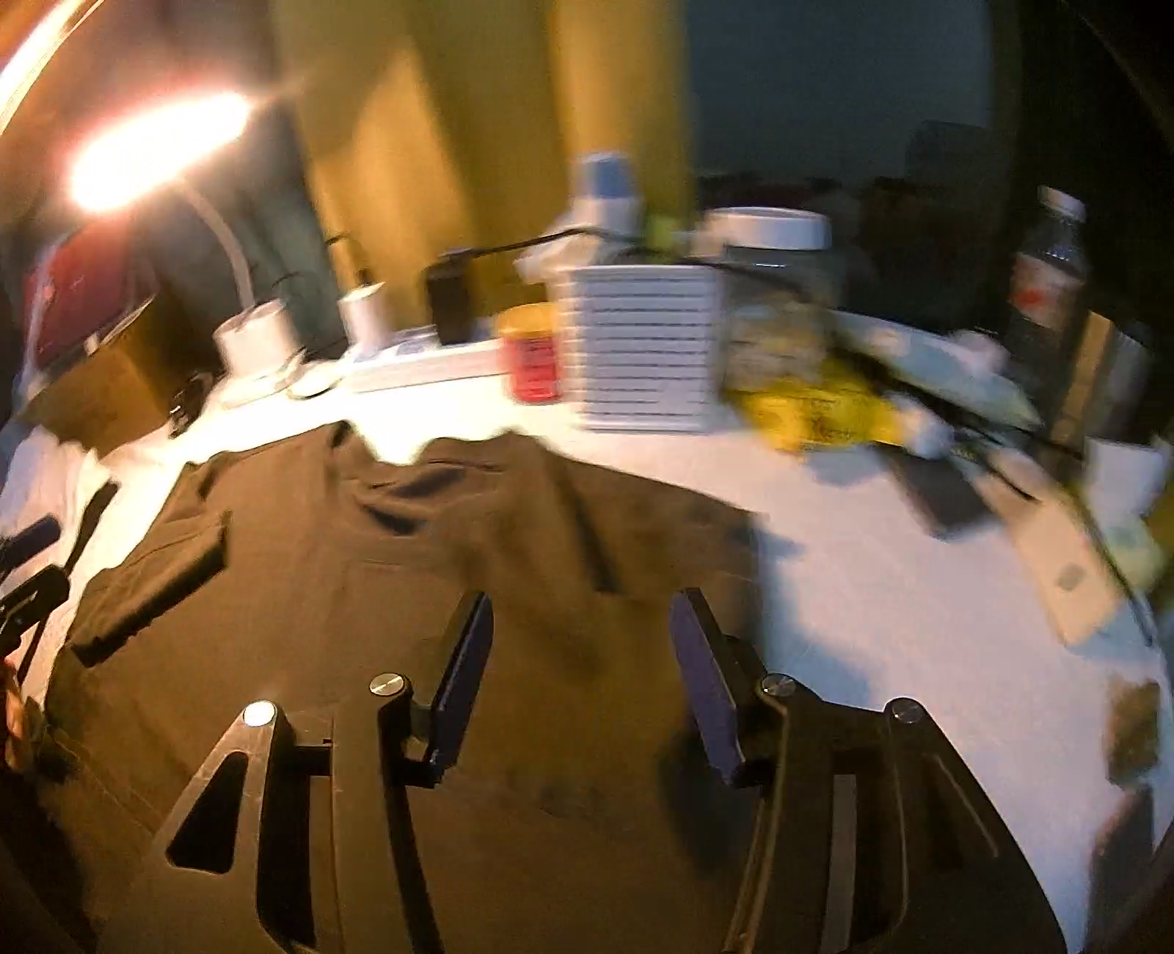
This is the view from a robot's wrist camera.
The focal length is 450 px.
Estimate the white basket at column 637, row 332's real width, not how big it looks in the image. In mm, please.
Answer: 96 mm
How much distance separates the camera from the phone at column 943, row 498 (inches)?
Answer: 8.6 in
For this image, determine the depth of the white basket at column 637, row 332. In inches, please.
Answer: 10.0 in
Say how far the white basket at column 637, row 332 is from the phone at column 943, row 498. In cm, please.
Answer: 22.2 cm
